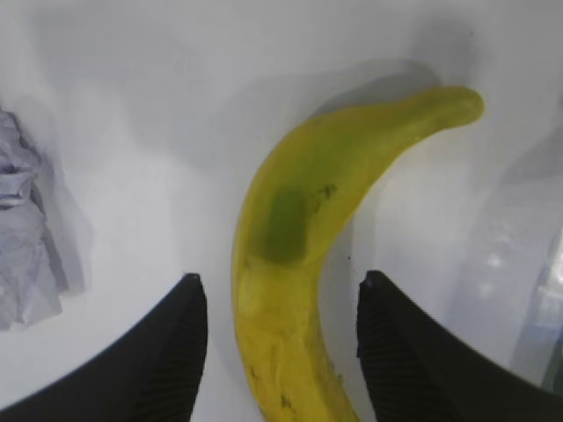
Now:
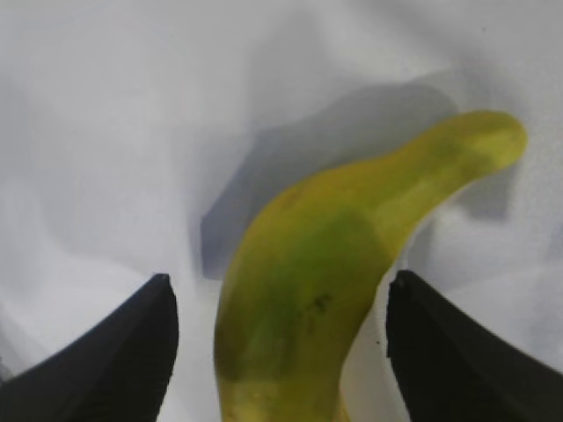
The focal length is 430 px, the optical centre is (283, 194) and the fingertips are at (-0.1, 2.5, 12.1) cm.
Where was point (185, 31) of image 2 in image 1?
out of view
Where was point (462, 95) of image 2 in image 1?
[446, 74]
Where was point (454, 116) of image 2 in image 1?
[439, 87]
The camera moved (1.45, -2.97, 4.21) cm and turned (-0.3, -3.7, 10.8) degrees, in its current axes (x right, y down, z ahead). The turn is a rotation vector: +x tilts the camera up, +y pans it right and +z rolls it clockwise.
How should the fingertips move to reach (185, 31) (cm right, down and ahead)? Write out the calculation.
Same point in image 1: out of view, so can't triangulate
Depth ≈ 11.1 cm
Right of the camera = (x - centre x) * depth / focal length = (185 - 283) * 11.1 / 430 = -2.5 cm
Down from the camera = (y - centre y) * depth / focal length = (31 - 194) * 11.1 / 430 = -4.2 cm
From the fingertips = (right, down, depth) - fingertips = (-2.5, -4.2, 11.1) - (-0.1, 2.5, 12.1) = (-2.4, -6.7, -1.0) cm
Would the fingertips close on that exact spot? no
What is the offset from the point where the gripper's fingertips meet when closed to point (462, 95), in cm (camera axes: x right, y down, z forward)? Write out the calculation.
Same point in image 1: (446, 74)
Lens distortion: small
Corrected for the turn = (446, 74) rotated by (0.3, 3.7, -10.8) degrees = (452, 37)
Shift in y = 37 - 95 = -58 px
Pixels from centre = 37 - 194 = -157 px
Depth = (focal length * move down - pixels from centre * move ahead) / shift = (430 * (-2.97) - (-157) * 4.21) / (-58) = (-1277.1 - (-660.97)) / (-58) = -616.13 / (-58) = 10.6 cm
Right of the camera = (x - centre x) * depth / focal length = (462 - 283) * 10.6 / 430 = 4.4 cm
Down from the camera = (y - centre y) * depth / focal length = (95 - 194) * 10.6 / 430 = -2.4 cm
From the fingertips = (right, down, depth) - fingertips = (4.4, -2.4, 10.6) - (-0.1, 2.5, 12.1) = (4.5, -4.9, -1.5) cm
Would the fingertips close on that exact spot? no
